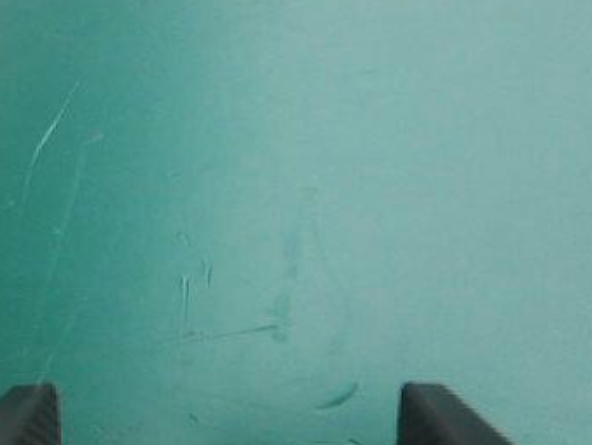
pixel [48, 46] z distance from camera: 23.4cm
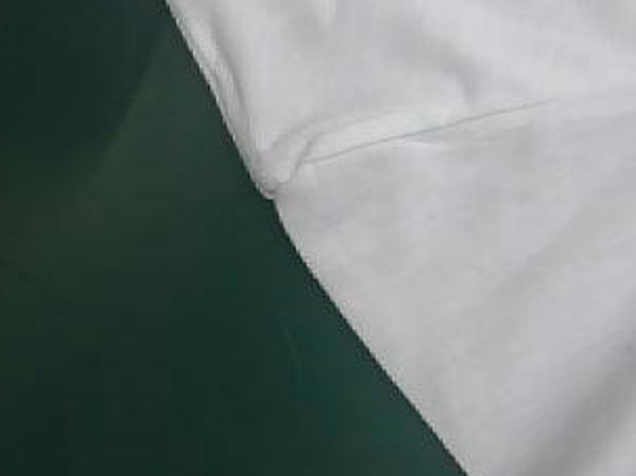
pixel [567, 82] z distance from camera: 29.8cm
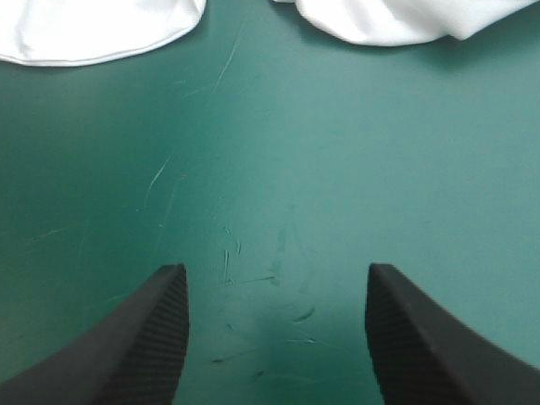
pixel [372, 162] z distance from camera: 22.9cm
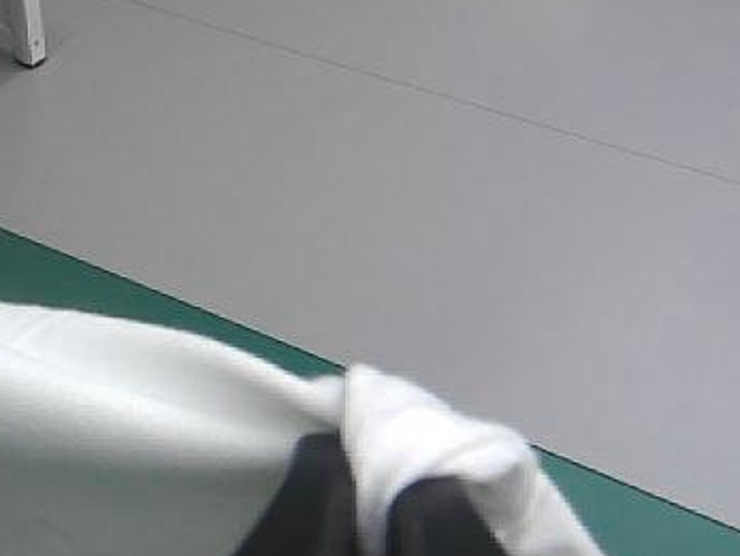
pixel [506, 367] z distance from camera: 168.3cm
